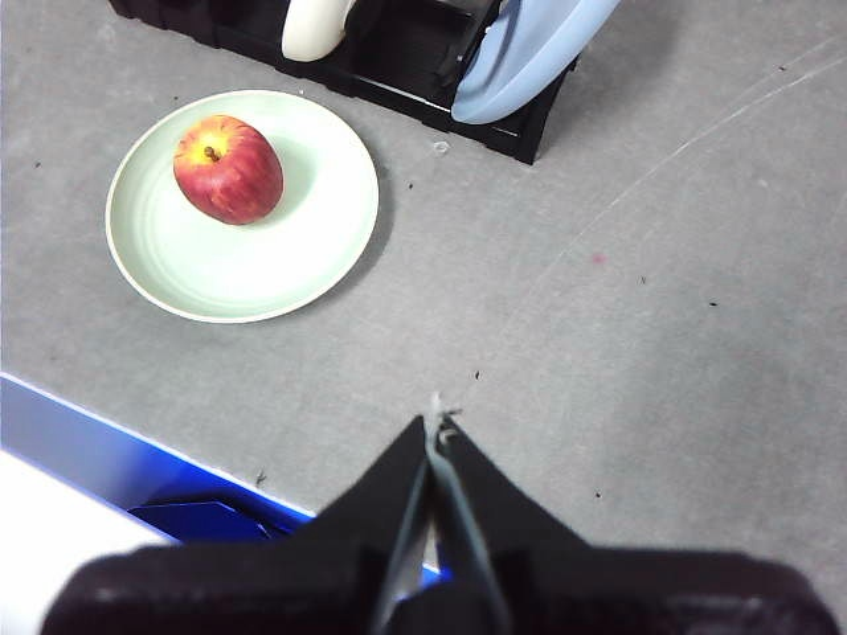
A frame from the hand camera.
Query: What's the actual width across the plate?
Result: 19.8 cm.
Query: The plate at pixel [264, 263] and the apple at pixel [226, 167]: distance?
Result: 7.7 cm.
